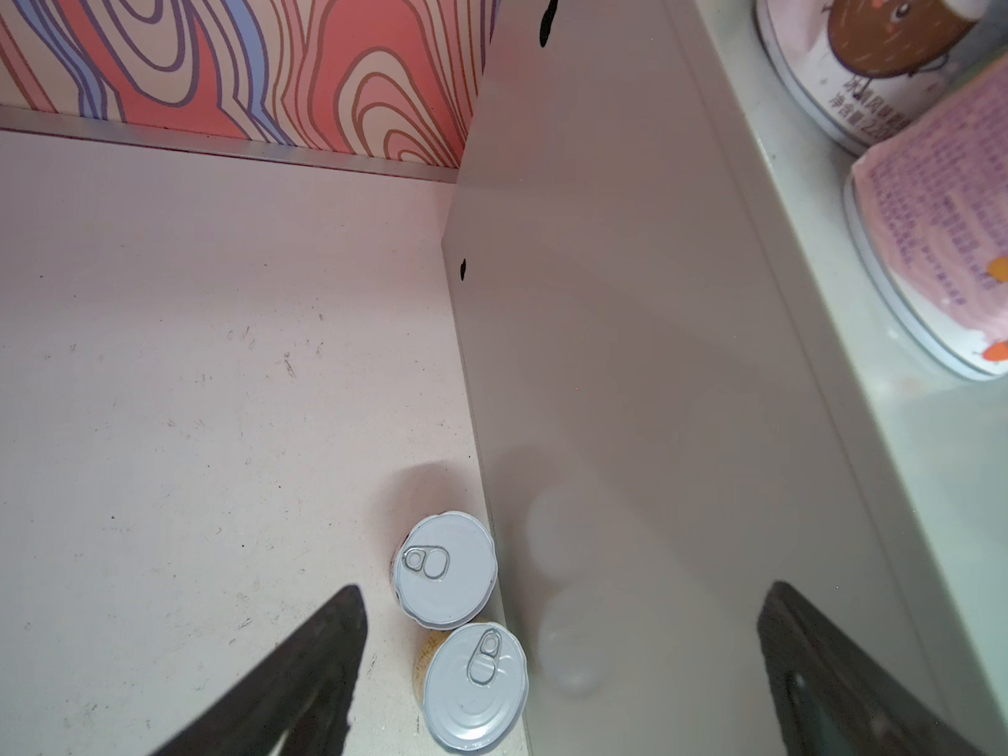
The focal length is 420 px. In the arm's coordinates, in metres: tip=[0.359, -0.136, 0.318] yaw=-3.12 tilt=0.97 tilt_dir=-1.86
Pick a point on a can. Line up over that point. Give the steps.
Can: pixel (446, 565)
Spot straight below the gripper: (417, 595)
Gap right in the picture ≈ 0.017 m
Gap up in the picture ≈ 0.019 m
Picture right, in the arm's axes = (cos(yaw), sin(yaw)) = (cos(-3.12), sin(-3.12)) = (-1.000, -0.022)
Picture up, in the arm's axes = (-sin(yaw), cos(yaw)) = (0.022, -1.000)
Move = gap right · picture right + gap up · picture up = 0.017 · (-1.000, -0.022) + 0.019 · (0.022, -1.000) = (-0.017, -0.019) m
Target = tip + move = (0.359, -0.136) + (-0.017, -0.019) = (0.342, -0.155) m
Distance to move = √((-0.017)² + (-0.019)²) = 0.025 m
Lined up already (within 0.02 m)? 0.025 ≥ 0.02, so no
